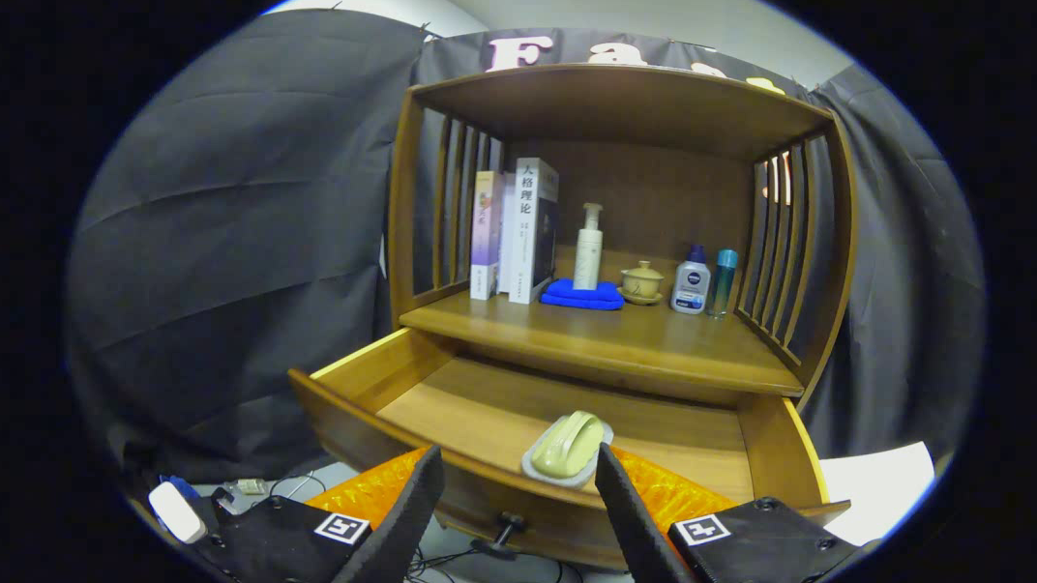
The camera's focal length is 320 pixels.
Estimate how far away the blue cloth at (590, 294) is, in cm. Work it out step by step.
Actual span ≈ 12.5 cm
Endpoints: (545, 290), (622, 298)
Apparent span = √((622 − 545)² + (298 − 290)²) = 77 px
Depth = focal length × actual span ÷ apparent span = 320 × 12.5 ÷ 77 = 51.9 cm
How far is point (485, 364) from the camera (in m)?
0.518
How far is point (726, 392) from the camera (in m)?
0.393
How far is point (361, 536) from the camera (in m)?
0.060
